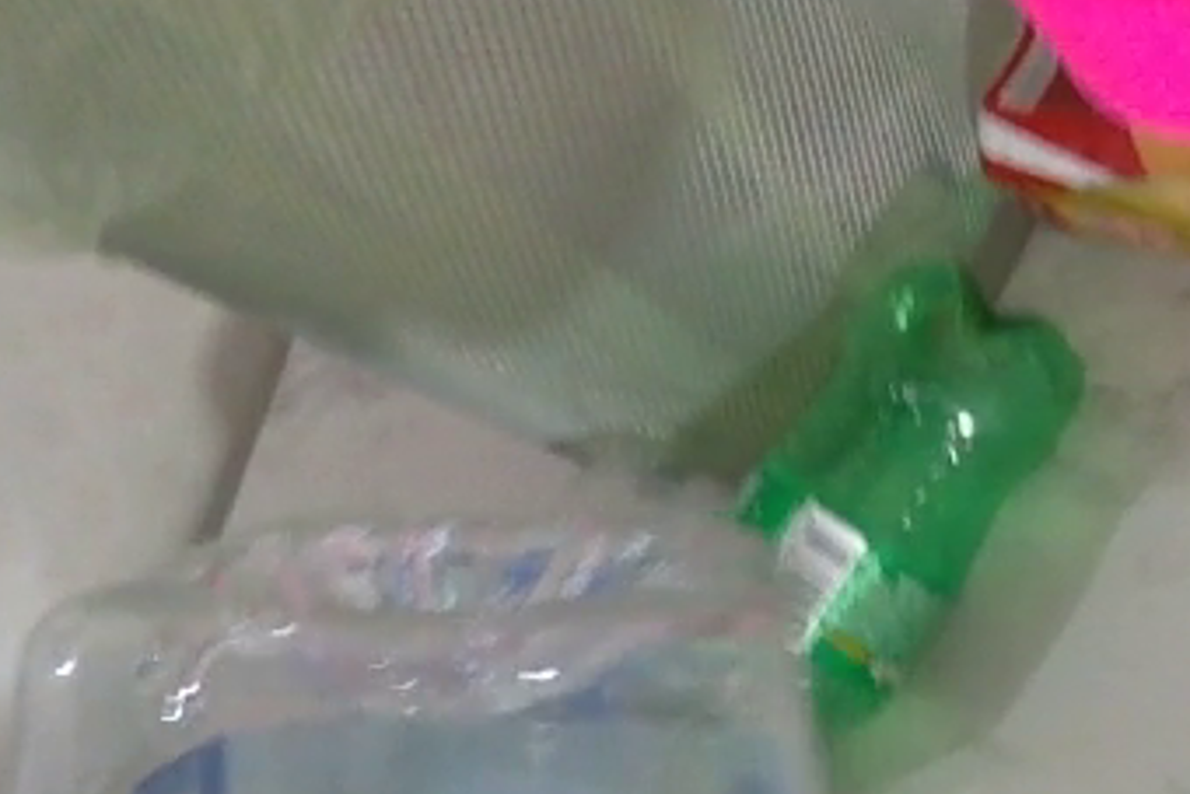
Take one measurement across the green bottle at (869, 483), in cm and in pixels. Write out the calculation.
Real size ~ 5.5 cm
Endpoints: (791, 434), (977, 552)
Apparent size = sqrt((977 - 791)**2 + (552 - 434)**2) = 220 px
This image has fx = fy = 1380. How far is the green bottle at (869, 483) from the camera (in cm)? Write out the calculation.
Depth = focal length * real size / apparent size = 1380 * 5.5 / 220 = 34.5 cm
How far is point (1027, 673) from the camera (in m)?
0.339
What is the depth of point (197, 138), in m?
0.284
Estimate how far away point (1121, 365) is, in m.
0.358
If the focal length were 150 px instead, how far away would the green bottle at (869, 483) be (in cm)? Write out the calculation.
Depth = focal length * real size / apparent size = 150 * 5.5 / 220 = 3.8 cm
